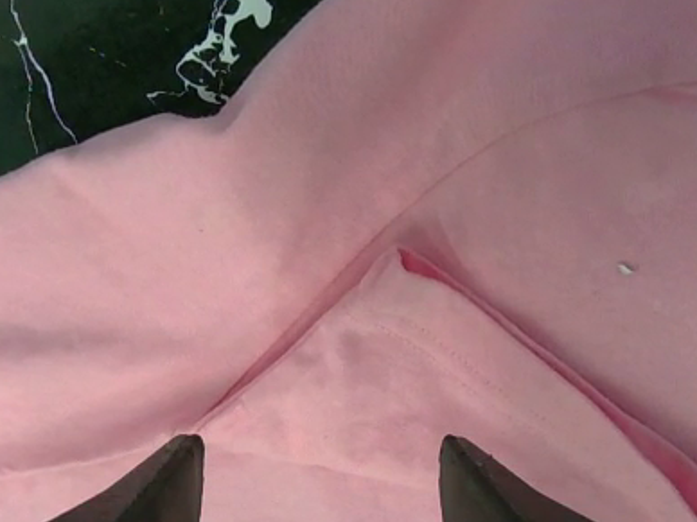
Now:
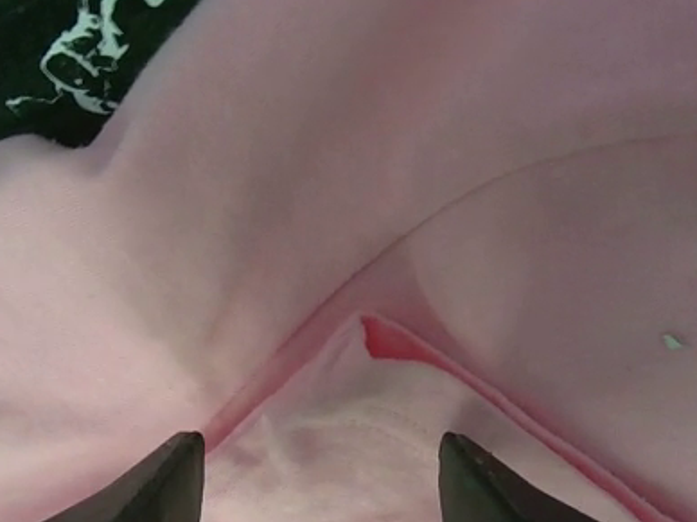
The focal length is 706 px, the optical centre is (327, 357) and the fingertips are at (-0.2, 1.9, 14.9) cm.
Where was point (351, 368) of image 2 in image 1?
[388, 287]
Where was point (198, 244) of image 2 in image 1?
[281, 195]
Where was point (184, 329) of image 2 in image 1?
[264, 261]
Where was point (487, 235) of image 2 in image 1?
[489, 186]
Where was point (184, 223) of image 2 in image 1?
[273, 179]
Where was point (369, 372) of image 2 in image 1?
[401, 291]
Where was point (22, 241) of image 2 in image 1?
[153, 190]
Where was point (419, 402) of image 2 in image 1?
[438, 319]
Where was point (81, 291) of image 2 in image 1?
[190, 231]
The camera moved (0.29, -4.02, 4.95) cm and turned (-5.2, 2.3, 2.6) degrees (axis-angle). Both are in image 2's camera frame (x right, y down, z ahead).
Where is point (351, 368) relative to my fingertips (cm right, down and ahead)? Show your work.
In image 1: (388, 287)
Lens distortion: small
With the camera's turn undone = (388, 287) rotated by (5.2, -2.3, -2.6) degrees = (355, 220)
Shift in y = 220 − 368 = -148 px
Pixels from centre = 220 − 357 = -137 px
Depth = (focal length × move down − pixels from centre × move ahead) / shift = (706 × (-4.02) − (-137) × 4.95) / (-148) = (-2838.12 − (-678.15)) / (-148) = -2159.97 / (-148) = 14.6 cm
Right of the camera = (x − centre x) × depth / focal length = (351 − 327) × 14.6 / 706 = 0.5 cm
Down from the camera = (y − centre y) × depth / focal length = (368 − 357) × 14.6 / 706 = 0.2 cm
Offset = (right, down, depth) − fingertips = (0.5, 0.2, 14.6) − (-0.2, 1.9, 14.9) = (0.7, -1.7, -0.3) cm
Between the fingers? maybe
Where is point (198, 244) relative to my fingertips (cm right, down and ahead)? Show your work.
In image 1: (281, 195)
Lens distortion: small
With the camera's turn undone = (281, 195) rotated by (5.2, -2.3, -2.6) degrees = (242, 128)
Shift in y = 128 − 244 = -116 px
Pixels from centre = 128 − 357 = -229 px
Depth = (focal length × move down − pixels from centre × move ahead) / shift = (706 × (-4.02) − (-229) × 4.95) / (-116) = (-2838.12 − (-1133.55)) / (-116) = -1704.57 / (-116) = 14.7 cm
Right of the camera = (x − centre x) × depth / focal length = (198 − 327) × 14.7 / 706 = -2.7 cm
Down from the camera = (y − centre y) × depth / focal length = (244 − 357) × 14.7 / 706 = -2.4 cm
Offset = (right, down, depth) − fingertips = (-2.7, -2.4, 14.7) − (-0.2, 1.9, 14.9) = (-2.5, -4.3, -0.2) cm
Between the fingers? no
